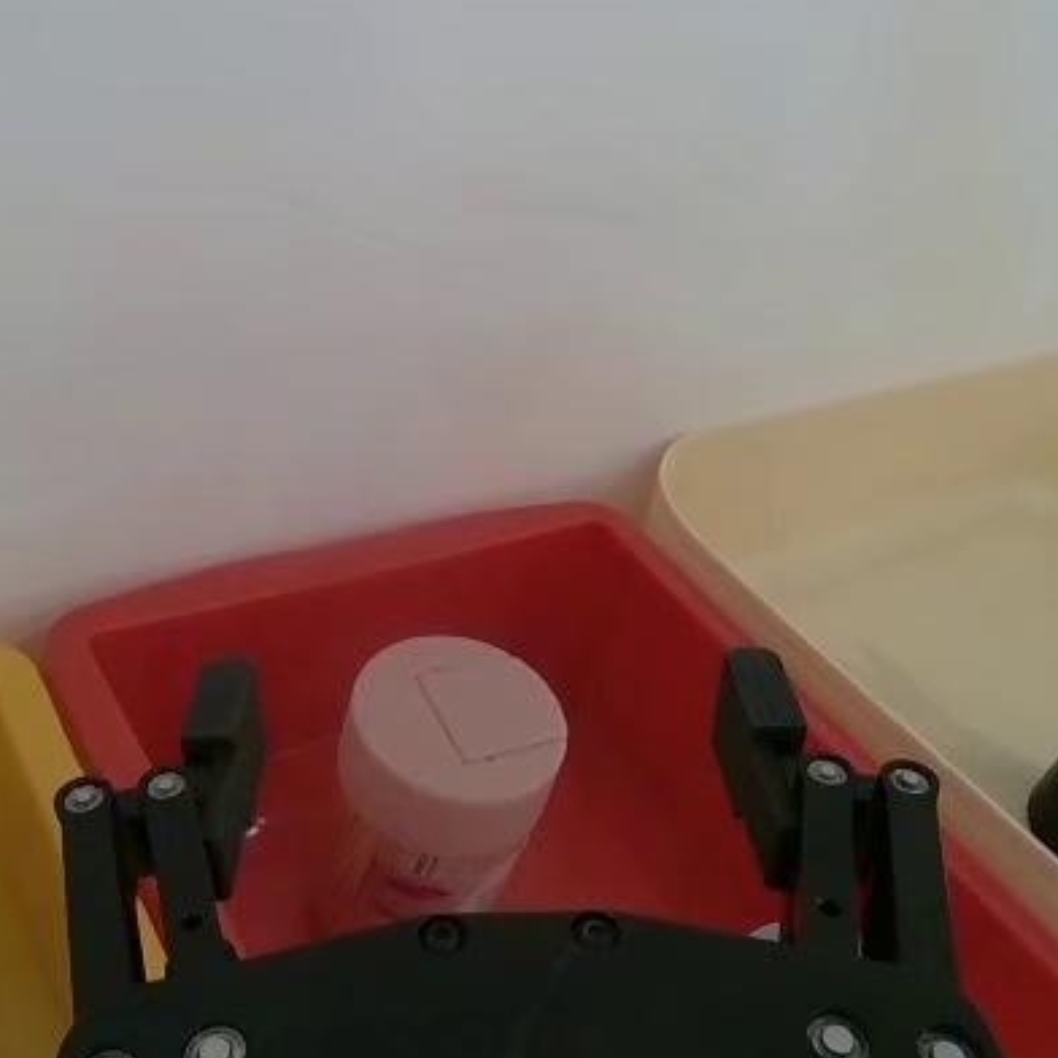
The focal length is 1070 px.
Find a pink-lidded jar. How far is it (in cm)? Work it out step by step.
Position in the image: (452, 735)
Edge pixels: (341, 777), (545, 801)
Apparent size = √((545 - 341)² + (801 - 777)²) = 205 px
True size ≈ 4.6 cm
Distance from the camera = focal length × true size / apparent size = 1070 × 4.6 / 205 = 24.0 cm
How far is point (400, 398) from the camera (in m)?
0.287
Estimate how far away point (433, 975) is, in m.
0.123
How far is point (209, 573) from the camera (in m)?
0.276
